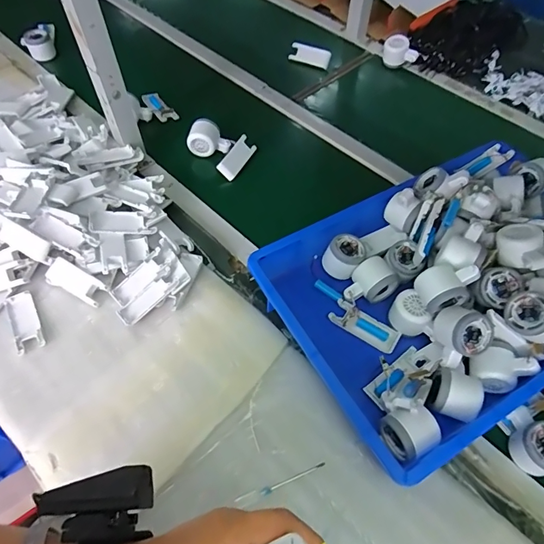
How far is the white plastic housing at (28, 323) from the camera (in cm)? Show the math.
Edges: (9, 296), (24, 353)
Real size ≈ 8.8 cm
Size in pixels = √((24 - 9)² + (353 - 296)²) = 59 px
Focal length ≈ 420 px
Distance = focal length · real size / size in pixels = 420 · 8.8 / 59 = 62.6 cm
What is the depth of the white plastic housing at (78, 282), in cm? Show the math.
Edges: (52, 261), (105, 289)
Real size ≈ 9.4 cm
Size in pixels = √((105 - 52)² + (289 - 261)²) = 60 px
Distance = focal length · real size / size in pixels = 420 · 9.4 / 60 = 65.8 cm
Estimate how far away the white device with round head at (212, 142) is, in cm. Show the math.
Edges: (192, 124), (245, 165)
Real size ≈ 13.4 cm
Size in pixels = √((245 - 192)² + (165 - 124)²) = 67 px
Distance = focal length · real size / size in pixels = 420 · 13.4 / 67 = 84.0 cm
